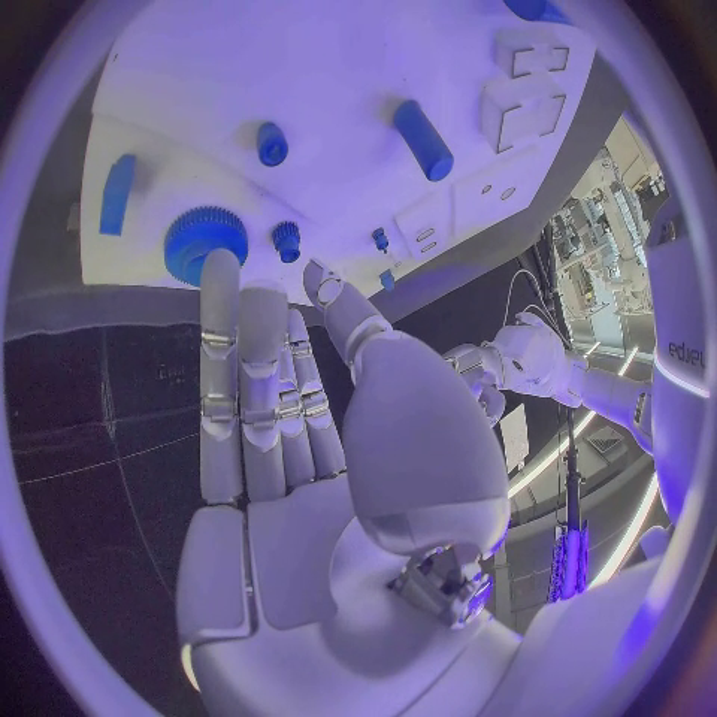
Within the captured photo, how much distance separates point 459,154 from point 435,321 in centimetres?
65.9

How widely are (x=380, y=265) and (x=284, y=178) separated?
0.649 ft

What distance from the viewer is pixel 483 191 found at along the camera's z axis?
0.538 ft

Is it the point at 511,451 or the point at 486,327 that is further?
the point at 511,451

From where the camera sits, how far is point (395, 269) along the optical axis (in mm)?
307

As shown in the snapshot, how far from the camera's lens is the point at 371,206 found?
0.518 ft

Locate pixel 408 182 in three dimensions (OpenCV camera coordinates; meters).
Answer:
(0.047, -0.118, 0.143)

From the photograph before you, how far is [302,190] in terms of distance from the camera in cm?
10.6

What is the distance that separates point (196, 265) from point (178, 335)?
0.66 m

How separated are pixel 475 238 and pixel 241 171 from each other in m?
0.36

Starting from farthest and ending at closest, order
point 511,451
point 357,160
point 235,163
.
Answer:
point 511,451, point 357,160, point 235,163

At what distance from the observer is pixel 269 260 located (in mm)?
170

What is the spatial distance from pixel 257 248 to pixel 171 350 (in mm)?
646

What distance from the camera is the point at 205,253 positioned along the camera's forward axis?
0.10 metres

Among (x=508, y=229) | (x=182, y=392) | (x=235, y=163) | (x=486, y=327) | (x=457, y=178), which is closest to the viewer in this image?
(x=235, y=163)

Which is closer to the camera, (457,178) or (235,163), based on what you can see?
(235,163)

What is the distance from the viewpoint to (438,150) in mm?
69

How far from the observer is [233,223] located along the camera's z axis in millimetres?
107

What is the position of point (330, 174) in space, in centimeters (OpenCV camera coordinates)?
(-1.3, -8.9, 10.3)

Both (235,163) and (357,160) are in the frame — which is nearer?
(235,163)

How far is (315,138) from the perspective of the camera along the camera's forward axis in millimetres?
78

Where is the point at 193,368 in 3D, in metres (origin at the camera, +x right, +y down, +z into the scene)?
(-0.546, 0.030, 0.564)

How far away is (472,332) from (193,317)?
0.80 meters
